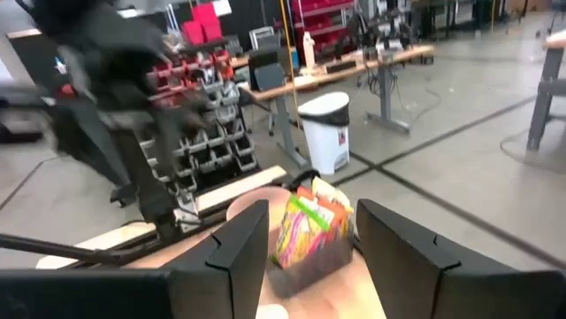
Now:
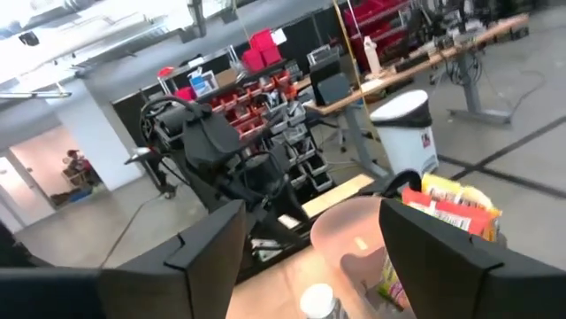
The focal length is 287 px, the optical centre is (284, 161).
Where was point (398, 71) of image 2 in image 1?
[328, 72]
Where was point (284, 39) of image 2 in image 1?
[228, 10]
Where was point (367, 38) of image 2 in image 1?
[307, 34]
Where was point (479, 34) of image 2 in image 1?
[398, 53]
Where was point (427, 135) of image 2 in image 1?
[343, 133]
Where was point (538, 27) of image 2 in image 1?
[443, 55]
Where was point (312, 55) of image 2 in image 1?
[255, 34]
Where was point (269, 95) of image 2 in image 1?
[205, 71]
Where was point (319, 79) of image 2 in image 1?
[257, 65]
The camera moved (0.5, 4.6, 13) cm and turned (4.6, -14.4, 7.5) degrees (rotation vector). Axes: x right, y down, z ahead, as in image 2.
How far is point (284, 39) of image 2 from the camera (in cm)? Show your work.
Match in image 1: (228, 10)
Lens distortion: small
With the camera's turn undone = (228, 10) rotated by (-4.6, 14.4, -7.5) degrees = (285, 45)
Shift in y = 45 - 39 = 6 px, too small to triangulate
Estimated depth ~ 478.4 cm
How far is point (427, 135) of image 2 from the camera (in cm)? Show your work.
Match in image 1: (343, 133)
Lens distortion: small
With the camera's turn undone = (343, 133) rotated by (-4.6, 14.4, -7.5) degrees = (420, 142)
Shift in x = 420 - 427 = -7 px, too small to triangulate
Estimated depth ~ 209.6 cm
